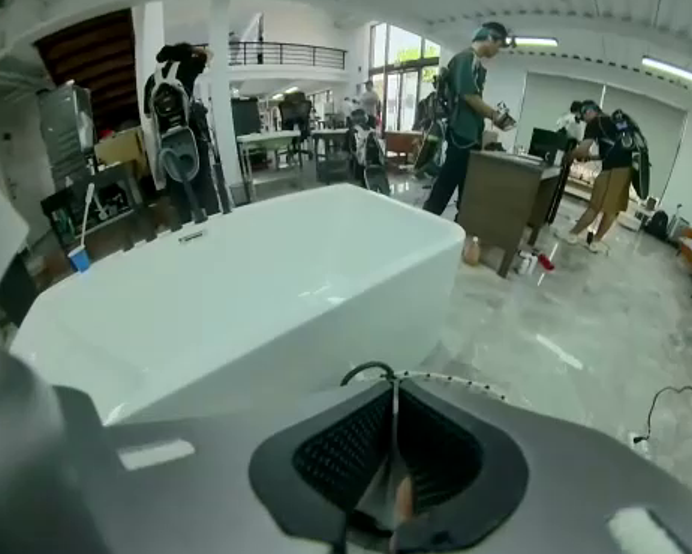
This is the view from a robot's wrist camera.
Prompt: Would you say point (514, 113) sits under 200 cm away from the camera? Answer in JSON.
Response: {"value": false}

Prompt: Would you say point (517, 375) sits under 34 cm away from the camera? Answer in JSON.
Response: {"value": false}

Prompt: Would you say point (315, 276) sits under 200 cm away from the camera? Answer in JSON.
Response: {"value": true}

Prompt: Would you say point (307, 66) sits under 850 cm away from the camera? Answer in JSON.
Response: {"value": true}

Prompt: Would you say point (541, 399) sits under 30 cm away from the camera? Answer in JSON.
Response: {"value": false}

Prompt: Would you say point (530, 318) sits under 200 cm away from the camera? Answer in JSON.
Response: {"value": true}

